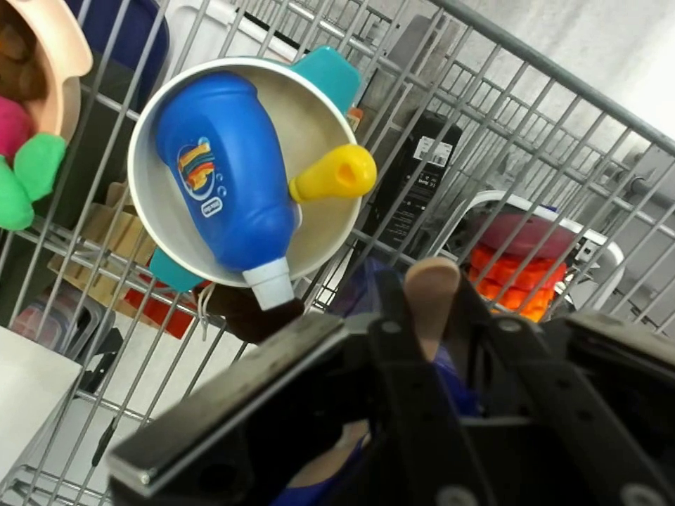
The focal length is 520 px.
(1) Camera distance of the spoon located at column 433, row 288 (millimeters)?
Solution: 158mm
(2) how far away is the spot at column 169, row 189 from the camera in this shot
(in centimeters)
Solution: 29.8cm
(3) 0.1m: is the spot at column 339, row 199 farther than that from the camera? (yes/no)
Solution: yes
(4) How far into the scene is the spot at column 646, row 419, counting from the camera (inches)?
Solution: 4.3in
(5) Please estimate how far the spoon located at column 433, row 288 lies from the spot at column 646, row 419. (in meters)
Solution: 0.065m
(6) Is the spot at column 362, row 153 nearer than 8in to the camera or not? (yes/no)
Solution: no
